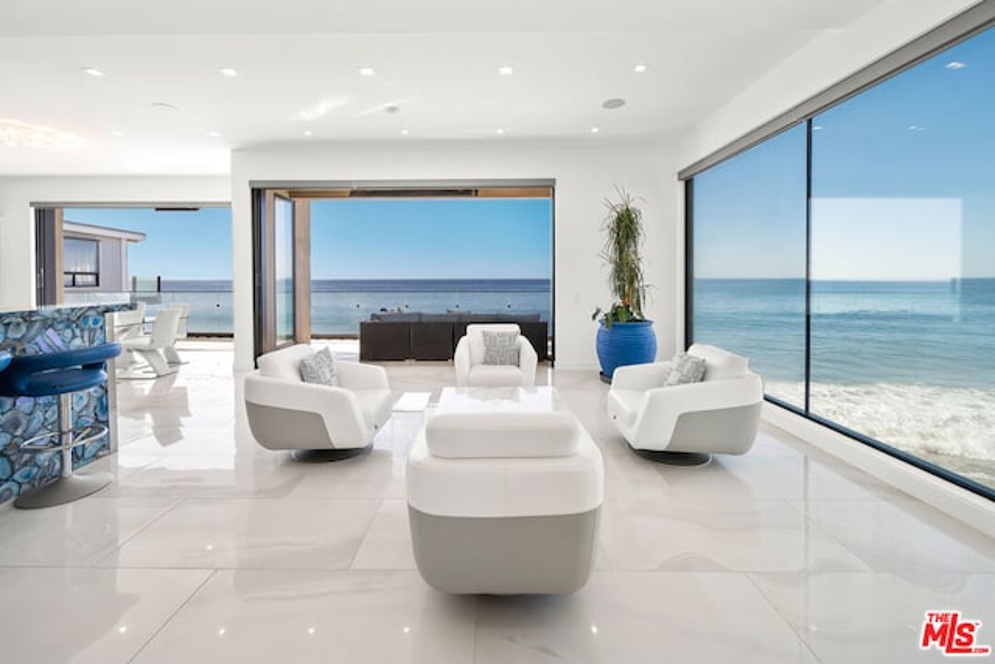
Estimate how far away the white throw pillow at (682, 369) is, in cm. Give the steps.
Edge pixels: (668, 369), (706, 369)
Physical span ≈ 28.1 cm
Span in the image = 706 - 668 = 38 px
Focal length ≈ 550 px
Distance from the camera = focal length · physical span / span in the image = 550 · 28.1 / 38 = 406.7 cm
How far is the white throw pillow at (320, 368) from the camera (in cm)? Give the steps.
Edge pixels: (298, 369), (335, 369)
Physical span ≈ 28.1 cm
Span in the image = 335 - 298 = 37 px
Distance from the camera = focal length · physical span / span in the image = 550 · 28.1 / 37 = 417.7 cm
